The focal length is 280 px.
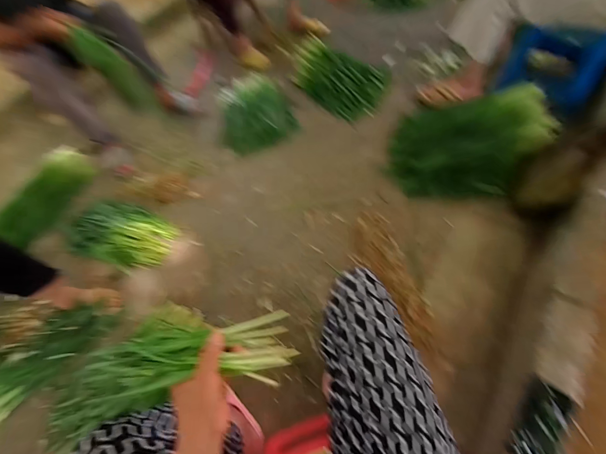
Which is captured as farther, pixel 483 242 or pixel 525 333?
pixel 483 242

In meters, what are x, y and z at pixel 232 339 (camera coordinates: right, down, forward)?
(-0.093, 0.148, 0.367)

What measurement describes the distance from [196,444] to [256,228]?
768 millimetres

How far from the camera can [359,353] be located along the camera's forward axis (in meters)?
0.419

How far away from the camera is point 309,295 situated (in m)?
0.889

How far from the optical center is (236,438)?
2.105ft

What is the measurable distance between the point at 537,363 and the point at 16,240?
6.061 feet

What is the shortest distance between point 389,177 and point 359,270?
65.7cm

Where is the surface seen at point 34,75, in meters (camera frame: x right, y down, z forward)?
(-1.015, -0.571, 1.055)

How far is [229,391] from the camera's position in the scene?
0.755m

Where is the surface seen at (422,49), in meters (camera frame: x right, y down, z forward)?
(0.625, -0.933, 1.467)

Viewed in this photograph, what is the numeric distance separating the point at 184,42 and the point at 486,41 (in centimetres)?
170.0

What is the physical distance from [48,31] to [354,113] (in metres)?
1.117

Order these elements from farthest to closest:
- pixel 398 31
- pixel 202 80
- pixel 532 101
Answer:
1. pixel 202 80
2. pixel 398 31
3. pixel 532 101

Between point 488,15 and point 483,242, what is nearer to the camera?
point 483,242

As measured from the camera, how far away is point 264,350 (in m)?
0.370

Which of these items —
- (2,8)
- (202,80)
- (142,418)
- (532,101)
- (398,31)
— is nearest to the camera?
(142,418)

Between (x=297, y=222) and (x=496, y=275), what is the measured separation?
64.9cm

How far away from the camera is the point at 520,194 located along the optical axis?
0.924 metres

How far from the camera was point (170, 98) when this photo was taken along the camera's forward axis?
141.7cm

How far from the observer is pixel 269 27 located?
5.590ft

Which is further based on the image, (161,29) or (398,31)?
(161,29)

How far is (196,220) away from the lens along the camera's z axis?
3.503ft
